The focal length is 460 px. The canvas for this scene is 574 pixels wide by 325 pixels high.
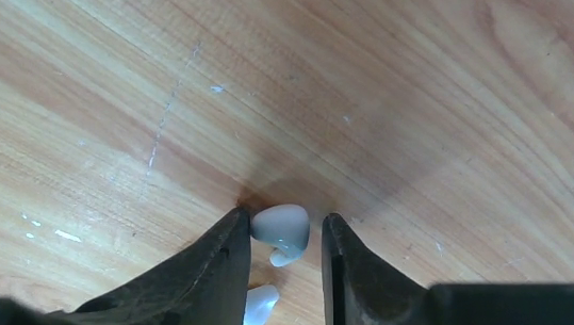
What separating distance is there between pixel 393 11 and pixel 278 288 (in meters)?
0.115

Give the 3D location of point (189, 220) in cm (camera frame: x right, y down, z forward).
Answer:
(-3.2, 1.9, 15.3)

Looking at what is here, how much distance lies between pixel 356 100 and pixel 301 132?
18 mm

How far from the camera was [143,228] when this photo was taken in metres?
0.157

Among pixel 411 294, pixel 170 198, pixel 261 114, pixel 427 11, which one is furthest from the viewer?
pixel 170 198

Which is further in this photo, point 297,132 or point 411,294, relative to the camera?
point 297,132

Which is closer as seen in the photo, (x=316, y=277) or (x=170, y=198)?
(x=170, y=198)

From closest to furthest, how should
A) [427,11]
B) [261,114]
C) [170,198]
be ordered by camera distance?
[427,11]
[261,114]
[170,198]

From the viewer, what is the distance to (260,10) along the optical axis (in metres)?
0.105

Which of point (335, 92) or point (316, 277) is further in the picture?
point (316, 277)

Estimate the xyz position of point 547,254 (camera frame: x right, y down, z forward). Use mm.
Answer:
(93, 33, 159)

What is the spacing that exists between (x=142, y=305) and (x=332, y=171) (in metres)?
0.076

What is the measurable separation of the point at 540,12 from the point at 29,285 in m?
0.195

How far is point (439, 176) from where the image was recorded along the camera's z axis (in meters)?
0.137

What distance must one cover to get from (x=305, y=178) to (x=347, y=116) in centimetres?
2.6

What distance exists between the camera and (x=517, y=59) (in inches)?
4.35

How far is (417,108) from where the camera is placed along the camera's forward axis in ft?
0.397

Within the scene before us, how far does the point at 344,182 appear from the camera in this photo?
140 millimetres

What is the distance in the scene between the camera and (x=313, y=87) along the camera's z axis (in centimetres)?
11.8

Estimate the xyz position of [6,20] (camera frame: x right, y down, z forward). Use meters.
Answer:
(-0.066, -0.033, 0.109)

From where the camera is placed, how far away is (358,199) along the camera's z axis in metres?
0.145

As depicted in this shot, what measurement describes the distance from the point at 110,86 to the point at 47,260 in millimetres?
86

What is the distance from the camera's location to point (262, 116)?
12.5 cm
